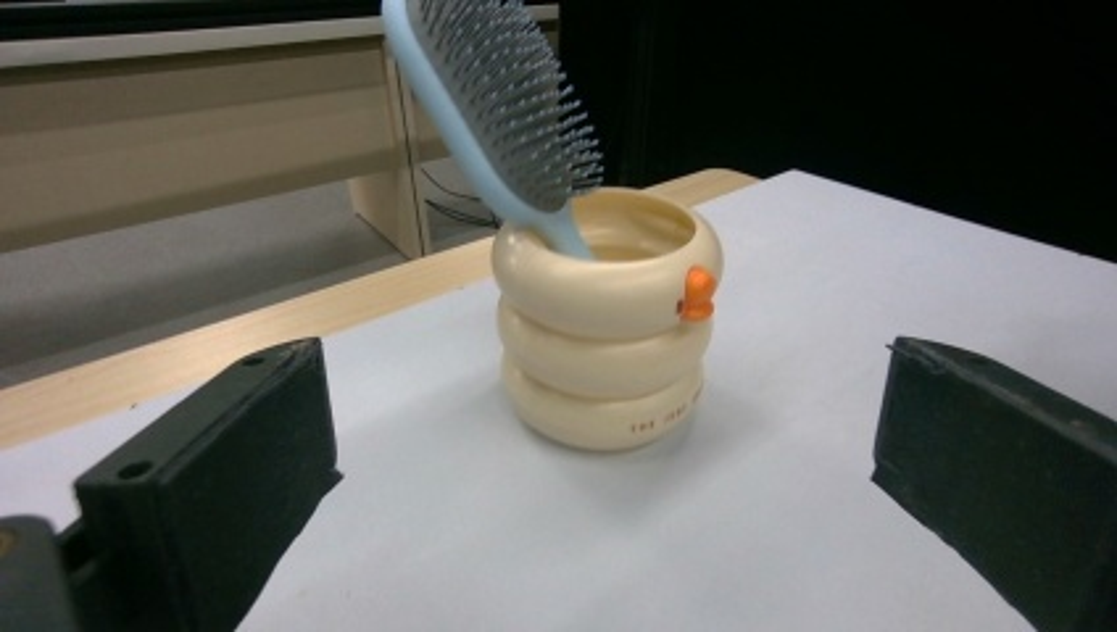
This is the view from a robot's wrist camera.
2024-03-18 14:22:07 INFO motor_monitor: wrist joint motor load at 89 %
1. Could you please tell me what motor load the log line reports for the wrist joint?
The log line reports a wrist joint motor load of 89 %.
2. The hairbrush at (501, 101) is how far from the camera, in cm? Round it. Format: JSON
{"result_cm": 22}
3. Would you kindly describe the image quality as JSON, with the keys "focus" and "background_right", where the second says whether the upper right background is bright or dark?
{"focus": "slightly soft", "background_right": "dark"}
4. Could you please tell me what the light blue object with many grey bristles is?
It is a hairbrush.
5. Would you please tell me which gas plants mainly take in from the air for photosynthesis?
Plants mainly take in carbon dioxide for photosynthesis.
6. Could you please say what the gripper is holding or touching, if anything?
Nothing at the moment.
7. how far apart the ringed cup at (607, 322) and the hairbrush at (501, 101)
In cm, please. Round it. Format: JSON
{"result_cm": 9}
